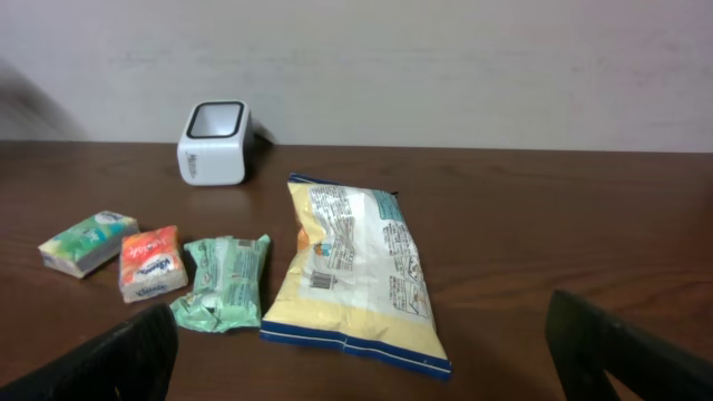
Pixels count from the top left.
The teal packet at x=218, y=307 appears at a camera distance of 27.6 centimetres.
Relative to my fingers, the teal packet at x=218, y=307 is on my left.
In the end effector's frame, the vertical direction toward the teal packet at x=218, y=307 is down.
